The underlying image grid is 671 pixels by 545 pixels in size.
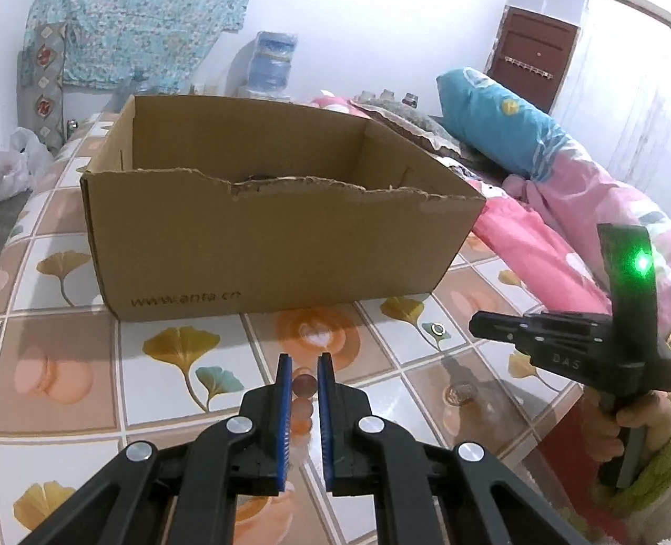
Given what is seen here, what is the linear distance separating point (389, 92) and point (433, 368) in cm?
153.1

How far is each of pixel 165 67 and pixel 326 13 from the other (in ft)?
3.484

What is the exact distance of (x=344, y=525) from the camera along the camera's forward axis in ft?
0.454

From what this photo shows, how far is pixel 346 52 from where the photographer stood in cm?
184.0

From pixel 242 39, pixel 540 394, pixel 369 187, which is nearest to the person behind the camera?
pixel 540 394

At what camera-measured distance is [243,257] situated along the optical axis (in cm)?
19.5

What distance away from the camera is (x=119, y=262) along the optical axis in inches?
6.20

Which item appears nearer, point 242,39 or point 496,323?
point 496,323

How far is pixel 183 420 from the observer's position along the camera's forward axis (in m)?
0.156

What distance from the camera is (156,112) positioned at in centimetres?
27.8

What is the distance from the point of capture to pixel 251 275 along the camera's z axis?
20.8 cm

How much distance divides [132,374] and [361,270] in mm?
181

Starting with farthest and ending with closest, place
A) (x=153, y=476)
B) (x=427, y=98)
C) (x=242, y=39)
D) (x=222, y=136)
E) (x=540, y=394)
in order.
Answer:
(x=427, y=98), (x=242, y=39), (x=222, y=136), (x=540, y=394), (x=153, y=476)

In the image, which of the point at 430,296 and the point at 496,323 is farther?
the point at 430,296

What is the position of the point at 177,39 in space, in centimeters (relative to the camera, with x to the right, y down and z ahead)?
(-87.8, -138.9, 136.0)

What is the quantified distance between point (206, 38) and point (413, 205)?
1.993 metres

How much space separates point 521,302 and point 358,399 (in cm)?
34.4

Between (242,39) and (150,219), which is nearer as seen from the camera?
(150,219)

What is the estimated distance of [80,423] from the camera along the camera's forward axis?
0.415ft

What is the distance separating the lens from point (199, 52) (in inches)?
58.34

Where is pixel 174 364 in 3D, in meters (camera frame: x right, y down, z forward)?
(-0.101, 0.059, 0.181)

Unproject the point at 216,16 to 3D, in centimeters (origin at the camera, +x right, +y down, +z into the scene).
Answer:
(-65.3, -153.8, 137.2)

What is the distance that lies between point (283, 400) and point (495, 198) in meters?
0.586
